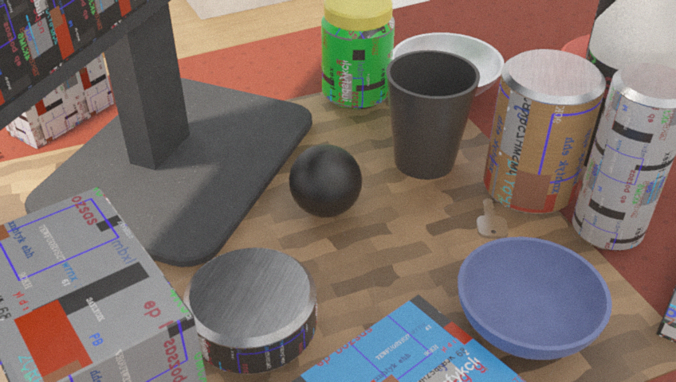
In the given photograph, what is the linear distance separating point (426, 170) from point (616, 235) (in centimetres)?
15.5

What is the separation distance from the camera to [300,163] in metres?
0.534

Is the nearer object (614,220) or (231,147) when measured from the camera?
(614,220)

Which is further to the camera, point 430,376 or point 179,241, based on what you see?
point 179,241

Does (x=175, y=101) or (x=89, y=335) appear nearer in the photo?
(x=89, y=335)

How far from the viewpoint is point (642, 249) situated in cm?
53.8

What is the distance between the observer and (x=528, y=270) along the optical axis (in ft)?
1.644

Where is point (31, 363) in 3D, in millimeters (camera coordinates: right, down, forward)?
(-107, 60, 249)

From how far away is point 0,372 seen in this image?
450 mm

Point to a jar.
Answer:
[356,51]

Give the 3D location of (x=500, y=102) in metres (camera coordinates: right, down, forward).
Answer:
(0.120, -0.066, 0.530)

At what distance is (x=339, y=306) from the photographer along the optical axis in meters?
0.492

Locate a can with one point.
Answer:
[542, 130]

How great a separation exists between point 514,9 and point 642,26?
34.9 centimetres

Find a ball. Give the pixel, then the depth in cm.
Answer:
[325,181], 52.3 cm

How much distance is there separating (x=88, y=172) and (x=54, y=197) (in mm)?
37

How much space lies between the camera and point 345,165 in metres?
0.531

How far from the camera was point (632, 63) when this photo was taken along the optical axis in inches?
20.50

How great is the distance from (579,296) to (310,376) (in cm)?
19.1

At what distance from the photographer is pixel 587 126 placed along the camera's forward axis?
515 mm
